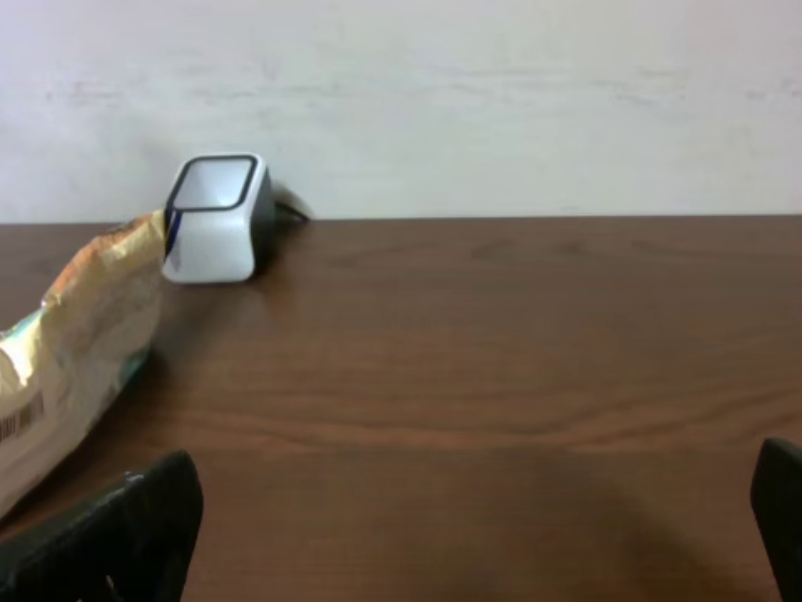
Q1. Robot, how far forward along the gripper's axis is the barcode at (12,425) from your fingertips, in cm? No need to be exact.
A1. That'd be 15 cm.

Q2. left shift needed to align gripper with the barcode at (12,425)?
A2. yep

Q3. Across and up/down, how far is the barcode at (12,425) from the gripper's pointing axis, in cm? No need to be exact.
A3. Move the gripper 23 cm left and 10 cm down.

